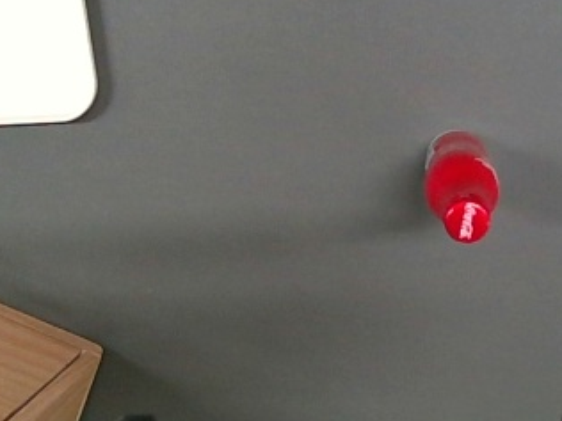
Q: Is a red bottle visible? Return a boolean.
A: True
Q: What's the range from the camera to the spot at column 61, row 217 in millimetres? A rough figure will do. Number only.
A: 662
